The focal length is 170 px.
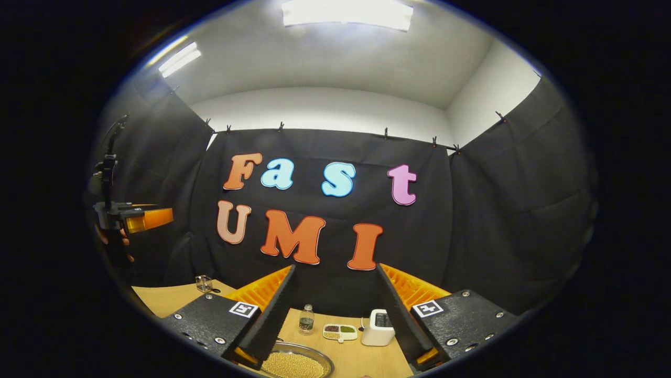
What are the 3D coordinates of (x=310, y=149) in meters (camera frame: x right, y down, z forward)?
(-0.168, -0.312, 1.046)

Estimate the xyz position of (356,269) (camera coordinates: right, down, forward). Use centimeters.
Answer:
(11.0, 46.6, 80.7)

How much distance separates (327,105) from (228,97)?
6.486 feet

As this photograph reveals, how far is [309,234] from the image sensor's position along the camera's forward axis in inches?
34.41

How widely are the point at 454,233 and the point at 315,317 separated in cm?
94.7

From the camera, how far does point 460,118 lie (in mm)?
1601

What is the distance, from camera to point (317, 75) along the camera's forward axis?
6.165 ft

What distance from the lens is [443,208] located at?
0.84m

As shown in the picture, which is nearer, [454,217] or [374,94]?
[454,217]

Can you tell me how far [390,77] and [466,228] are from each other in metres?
2.27

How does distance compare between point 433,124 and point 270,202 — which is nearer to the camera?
point 270,202

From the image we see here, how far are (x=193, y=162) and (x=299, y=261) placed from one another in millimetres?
1140

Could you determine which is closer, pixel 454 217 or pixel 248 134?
pixel 454 217

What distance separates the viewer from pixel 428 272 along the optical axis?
2.446 ft

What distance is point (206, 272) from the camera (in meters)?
0.79

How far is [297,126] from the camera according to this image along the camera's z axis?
6.288 ft

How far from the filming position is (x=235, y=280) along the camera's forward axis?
0.81 m

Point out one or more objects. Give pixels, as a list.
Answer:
- small bottle (306, 319)
- little dish (340, 331)
- pot (296, 363)
- white box (376, 331)
